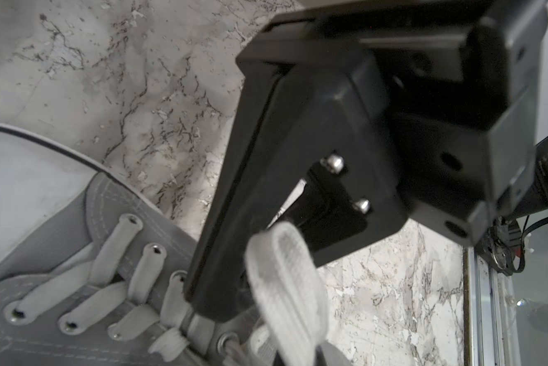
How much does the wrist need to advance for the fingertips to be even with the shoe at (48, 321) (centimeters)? 1.1 cm
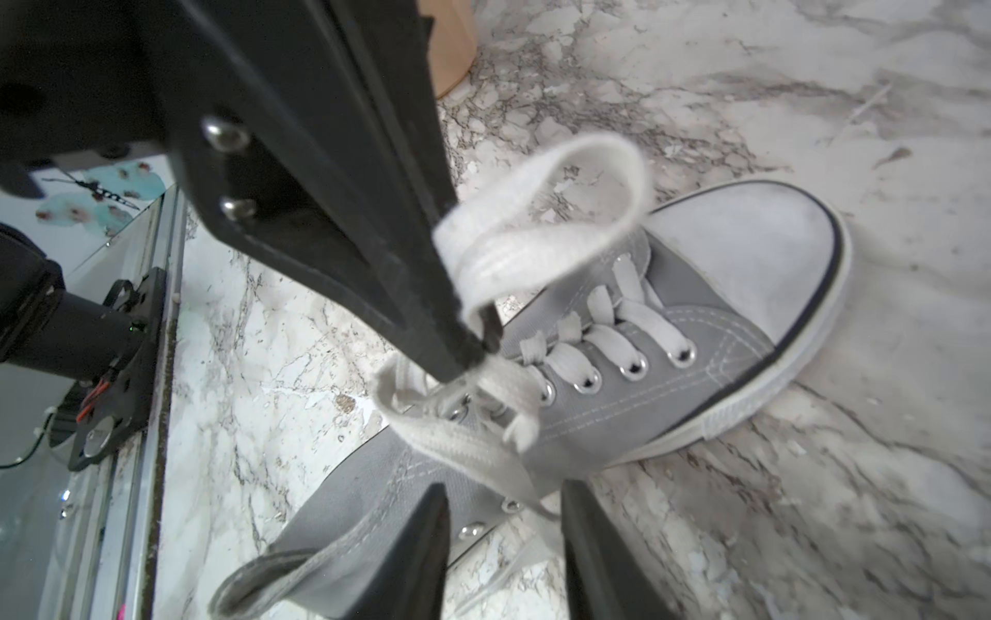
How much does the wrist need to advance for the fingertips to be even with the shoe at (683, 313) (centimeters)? 4.4 cm
